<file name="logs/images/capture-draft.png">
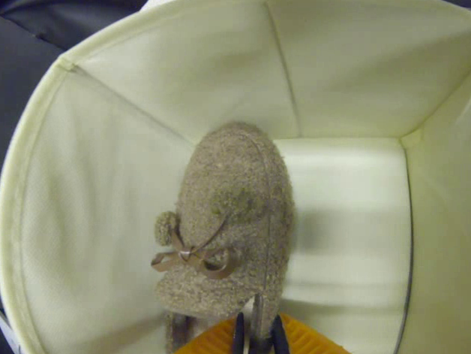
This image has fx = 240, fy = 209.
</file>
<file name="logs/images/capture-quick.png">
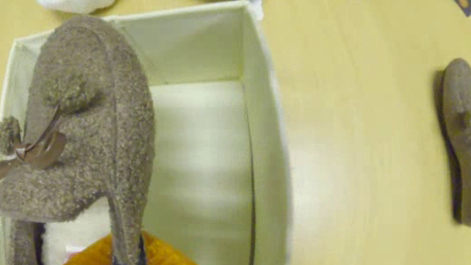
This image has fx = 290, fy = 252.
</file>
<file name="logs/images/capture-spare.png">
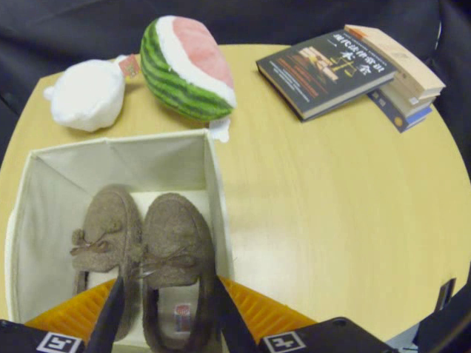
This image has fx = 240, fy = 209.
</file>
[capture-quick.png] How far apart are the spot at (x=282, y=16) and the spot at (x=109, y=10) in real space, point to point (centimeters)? roughly 25.6 centimetres
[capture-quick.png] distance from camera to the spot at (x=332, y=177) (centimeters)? roughly 32.2 centimetres
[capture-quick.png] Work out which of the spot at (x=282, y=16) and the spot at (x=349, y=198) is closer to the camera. the spot at (x=349, y=198)
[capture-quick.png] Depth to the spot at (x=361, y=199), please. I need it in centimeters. roughly 31.5 centimetres
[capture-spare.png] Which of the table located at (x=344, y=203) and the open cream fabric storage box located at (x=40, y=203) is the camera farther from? the table
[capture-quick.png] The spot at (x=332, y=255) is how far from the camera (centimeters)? roughly 30.3 centimetres
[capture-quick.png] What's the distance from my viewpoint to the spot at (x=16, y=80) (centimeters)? roughly 18.5 centimetres
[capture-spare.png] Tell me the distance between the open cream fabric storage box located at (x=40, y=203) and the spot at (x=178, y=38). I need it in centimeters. roughly 34.9 centimetres
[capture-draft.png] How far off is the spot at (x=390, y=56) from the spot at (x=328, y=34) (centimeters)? roughly 3.3 centimetres
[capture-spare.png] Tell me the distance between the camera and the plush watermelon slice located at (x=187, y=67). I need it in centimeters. roughly 31.6 centimetres
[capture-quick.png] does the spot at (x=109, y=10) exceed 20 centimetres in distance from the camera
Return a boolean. true
